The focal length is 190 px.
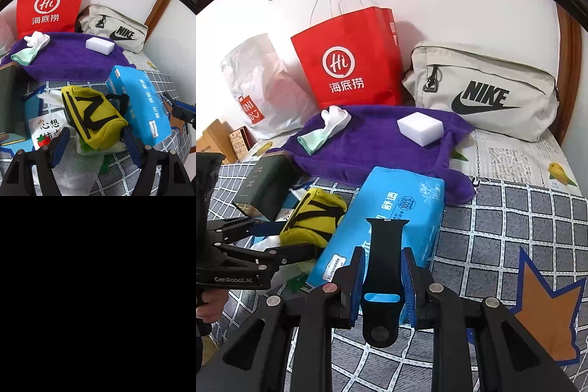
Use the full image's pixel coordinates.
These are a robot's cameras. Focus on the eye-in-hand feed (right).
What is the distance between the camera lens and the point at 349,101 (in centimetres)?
41.8

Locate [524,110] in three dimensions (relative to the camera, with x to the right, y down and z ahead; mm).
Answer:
(264, -174, 271)

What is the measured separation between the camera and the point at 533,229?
0.622 feet

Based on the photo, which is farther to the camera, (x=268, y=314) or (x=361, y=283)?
(x=361, y=283)

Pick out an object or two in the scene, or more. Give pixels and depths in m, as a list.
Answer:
- white-green sock (328, 126): 0.366 m
- purple towel (379, 141): 0.348 m
- tissue pack (394, 210): 0.176 m
- beige Nike bag (484, 93): 0.287 m
- red paper bag (348, 60): 0.327 m
- black watch strap (383, 256): 0.117 m

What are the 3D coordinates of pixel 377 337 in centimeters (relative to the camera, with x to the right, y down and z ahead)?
(-0.8, 8.3, 8.6)

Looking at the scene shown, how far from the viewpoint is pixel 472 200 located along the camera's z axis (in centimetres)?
23.4

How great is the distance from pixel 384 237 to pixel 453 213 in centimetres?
13.3

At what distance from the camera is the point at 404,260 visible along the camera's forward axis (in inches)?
4.22

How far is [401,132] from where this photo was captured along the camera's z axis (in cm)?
35.2

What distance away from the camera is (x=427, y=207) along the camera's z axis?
17.4 centimetres

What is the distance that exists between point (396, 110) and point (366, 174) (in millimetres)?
204

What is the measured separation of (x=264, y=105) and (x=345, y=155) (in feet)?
0.974

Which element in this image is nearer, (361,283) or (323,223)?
(361,283)

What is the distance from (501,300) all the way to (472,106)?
12.97 inches

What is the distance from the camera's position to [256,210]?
0.774ft

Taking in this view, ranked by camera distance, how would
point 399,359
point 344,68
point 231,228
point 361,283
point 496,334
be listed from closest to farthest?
point 496,334, point 361,283, point 399,359, point 231,228, point 344,68

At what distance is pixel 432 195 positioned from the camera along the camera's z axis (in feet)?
0.601
